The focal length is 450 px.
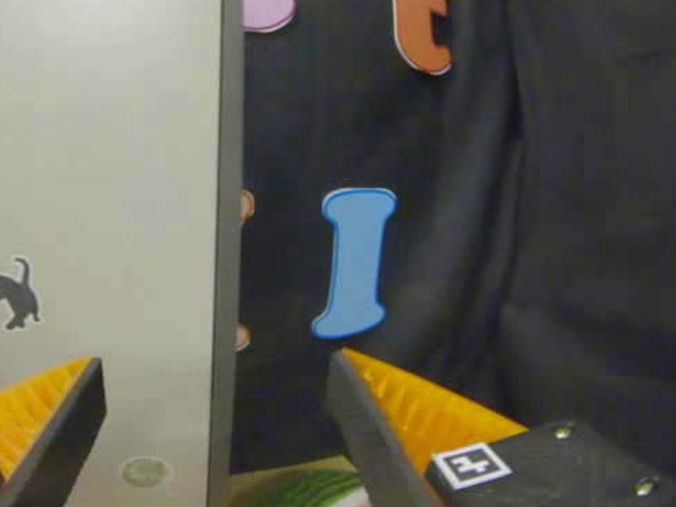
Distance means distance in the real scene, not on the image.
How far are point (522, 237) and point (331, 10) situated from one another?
678 mm

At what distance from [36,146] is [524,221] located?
3.152 feet

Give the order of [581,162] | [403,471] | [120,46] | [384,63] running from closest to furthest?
1. [403,471]
2. [120,46]
3. [384,63]
4. [581,162]

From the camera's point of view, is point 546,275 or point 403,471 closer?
point 403,471

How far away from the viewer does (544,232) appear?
918 mm

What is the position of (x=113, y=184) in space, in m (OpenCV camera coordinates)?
(-0.141, -0.047, 0.248)

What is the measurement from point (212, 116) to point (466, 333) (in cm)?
85.2

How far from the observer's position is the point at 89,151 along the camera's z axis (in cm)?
23.7

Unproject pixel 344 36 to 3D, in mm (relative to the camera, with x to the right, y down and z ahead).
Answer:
(31, -422, 687)

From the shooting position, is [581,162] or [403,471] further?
[581,162]

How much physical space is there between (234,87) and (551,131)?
844 mm

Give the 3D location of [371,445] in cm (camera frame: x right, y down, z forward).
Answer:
(1.3, 6.1, 11.4)

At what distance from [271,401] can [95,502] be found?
0.522 meters

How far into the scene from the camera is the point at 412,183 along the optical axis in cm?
81.3

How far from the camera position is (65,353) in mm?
248

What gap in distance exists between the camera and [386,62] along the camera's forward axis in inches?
28.97

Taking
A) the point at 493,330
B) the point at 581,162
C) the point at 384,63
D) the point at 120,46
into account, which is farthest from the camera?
the point at 493,330

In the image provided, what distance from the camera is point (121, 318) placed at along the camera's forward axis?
0.264 m

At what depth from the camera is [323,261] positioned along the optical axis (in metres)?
0.759

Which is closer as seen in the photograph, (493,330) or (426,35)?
(426,35)

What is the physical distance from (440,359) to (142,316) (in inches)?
31.75

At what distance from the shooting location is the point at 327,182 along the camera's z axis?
72.4 cm

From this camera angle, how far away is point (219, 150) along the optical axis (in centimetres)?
28.0
